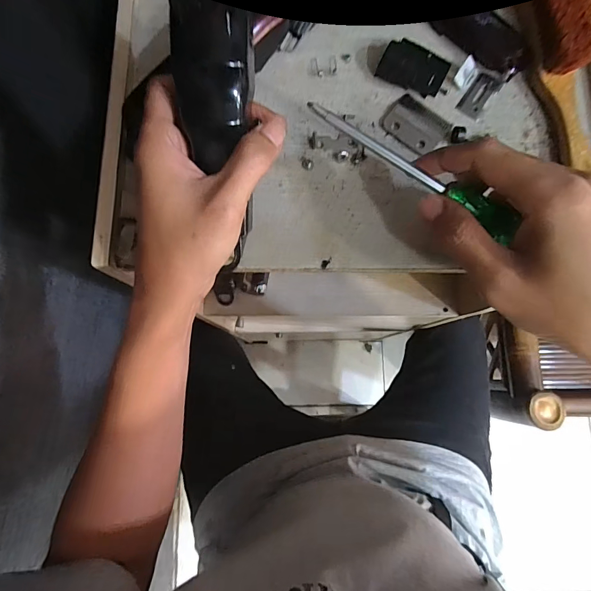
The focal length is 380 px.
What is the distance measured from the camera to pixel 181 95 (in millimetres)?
225

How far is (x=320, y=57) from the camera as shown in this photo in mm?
313

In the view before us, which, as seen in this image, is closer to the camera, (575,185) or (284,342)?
(575,185)

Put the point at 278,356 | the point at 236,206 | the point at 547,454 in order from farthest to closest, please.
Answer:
the point at 278,356
the point at 547,454
the point at 236,206

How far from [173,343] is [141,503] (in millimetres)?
143

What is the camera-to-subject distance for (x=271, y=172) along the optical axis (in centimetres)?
29.9

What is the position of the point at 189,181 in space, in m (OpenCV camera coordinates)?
(-0.063, -0.067, 0.225)

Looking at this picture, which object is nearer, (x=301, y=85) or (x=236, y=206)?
(x=236, y=206)

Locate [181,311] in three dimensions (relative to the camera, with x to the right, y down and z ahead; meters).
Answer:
(-0.074, 0.010, 0.247)

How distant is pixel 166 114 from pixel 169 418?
0.702 feet

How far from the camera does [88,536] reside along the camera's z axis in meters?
0.30

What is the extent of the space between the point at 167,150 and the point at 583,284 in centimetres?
23.1

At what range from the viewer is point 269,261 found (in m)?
0.29

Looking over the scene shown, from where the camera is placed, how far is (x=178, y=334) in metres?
0.26

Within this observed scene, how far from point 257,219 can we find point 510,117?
218 millimetres

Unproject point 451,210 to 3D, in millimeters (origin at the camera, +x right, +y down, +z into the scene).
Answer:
(91, -50, 222)

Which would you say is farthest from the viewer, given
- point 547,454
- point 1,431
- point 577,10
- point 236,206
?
point 547,454

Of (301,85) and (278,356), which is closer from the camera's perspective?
(301,85)

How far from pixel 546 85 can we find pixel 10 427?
639 mm

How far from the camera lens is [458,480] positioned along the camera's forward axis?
0.53 m

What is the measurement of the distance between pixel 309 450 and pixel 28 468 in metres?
0.36

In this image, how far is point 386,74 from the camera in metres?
0.30

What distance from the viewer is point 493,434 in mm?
848
